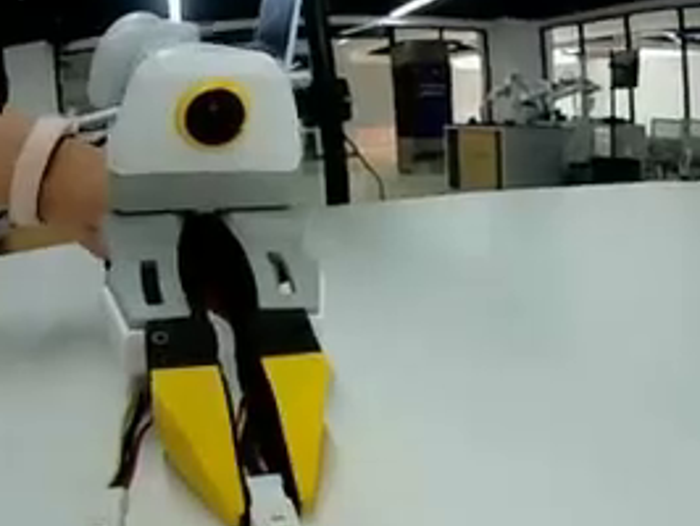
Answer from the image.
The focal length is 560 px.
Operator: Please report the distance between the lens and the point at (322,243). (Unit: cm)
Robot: 48.2 cm
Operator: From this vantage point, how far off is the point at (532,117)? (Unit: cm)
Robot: 499.6 cm
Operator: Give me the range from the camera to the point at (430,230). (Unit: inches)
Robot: 20.4 in
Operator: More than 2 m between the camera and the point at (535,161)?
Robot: yes
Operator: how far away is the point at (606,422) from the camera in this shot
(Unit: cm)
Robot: 18.4 cm
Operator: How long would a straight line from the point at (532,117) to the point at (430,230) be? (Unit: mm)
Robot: 4975 mm
